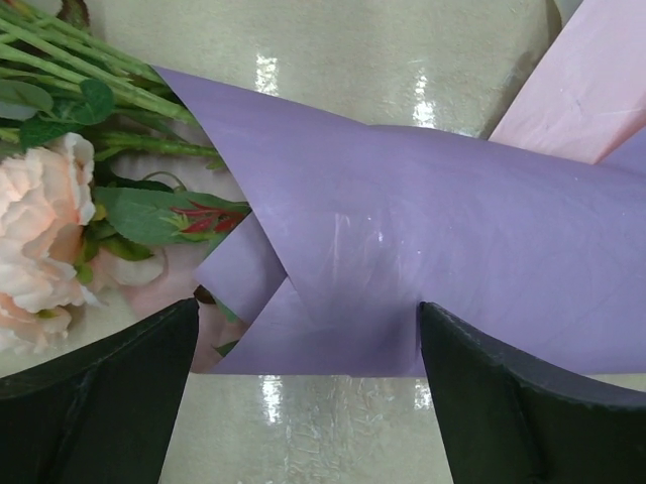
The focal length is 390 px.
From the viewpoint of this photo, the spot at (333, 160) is 6in away.
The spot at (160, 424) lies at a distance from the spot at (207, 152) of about 5in.
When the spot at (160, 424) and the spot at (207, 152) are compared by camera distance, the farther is the spot at (207, 152).
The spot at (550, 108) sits 8in from the camera.
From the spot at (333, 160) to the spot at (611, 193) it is 5in.
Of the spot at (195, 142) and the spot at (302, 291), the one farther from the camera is the spot at (195, 142).
